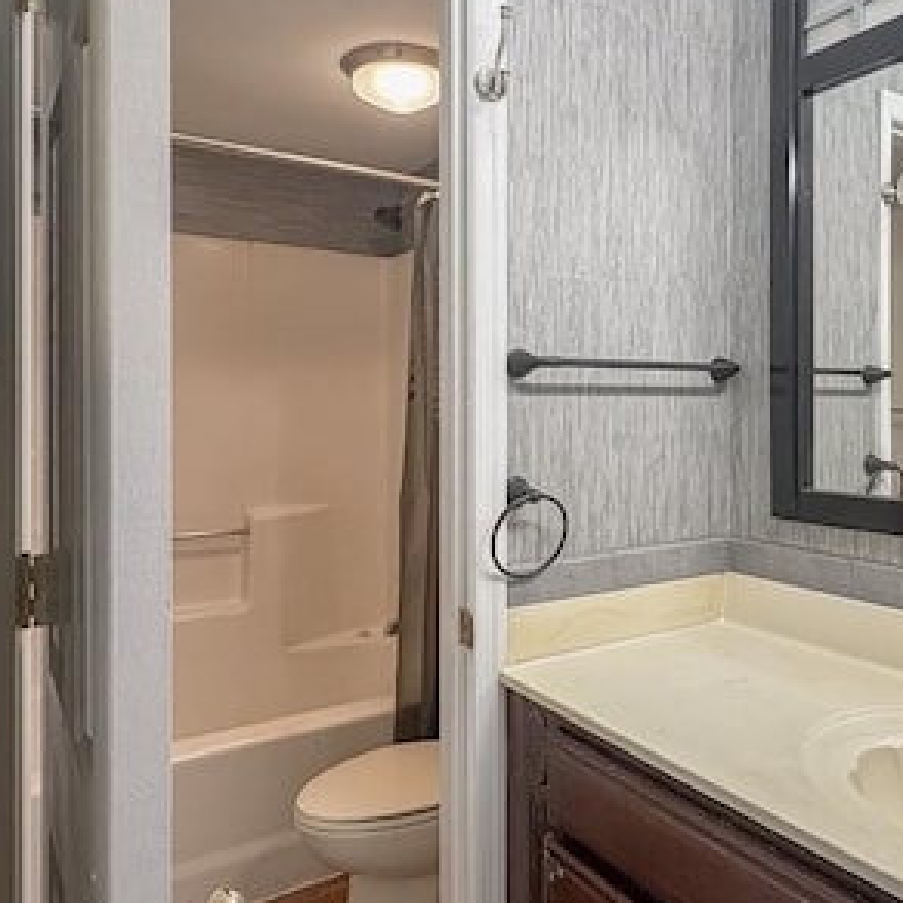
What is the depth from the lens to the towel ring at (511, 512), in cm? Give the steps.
Opposite edges: (519, 476), (519, 584)
Physical size across the line of sight ~ 18.6 cm
Apparent size = 584 - 476 = 108 px
Focal length ~ 840 px
Depth = focal length * physical size / apparent size = 840 * 18.6 / 108 = 144.7 cm
